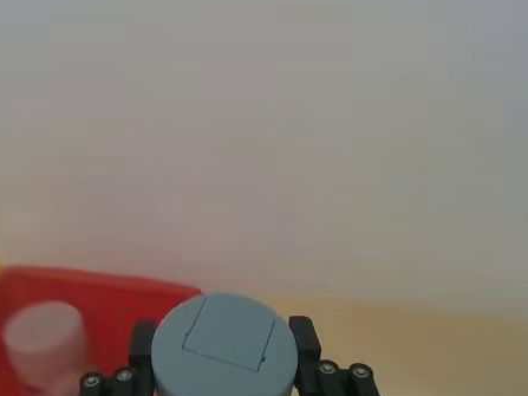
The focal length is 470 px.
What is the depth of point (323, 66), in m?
0.34
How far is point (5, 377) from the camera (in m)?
0.39
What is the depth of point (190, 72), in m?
0.37
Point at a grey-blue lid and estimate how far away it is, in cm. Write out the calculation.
Location: (222, 350)
Endpoints: (153, 365), (297, 360)
Span in pixels = sqrt((297 - 153)^2 + (365 - 360)^2) = 144 px
True span ≈ 4.6 cm
Depth = focal length * true span / span in pixels = 470 * 4.6 / 144 = 15.0 cm
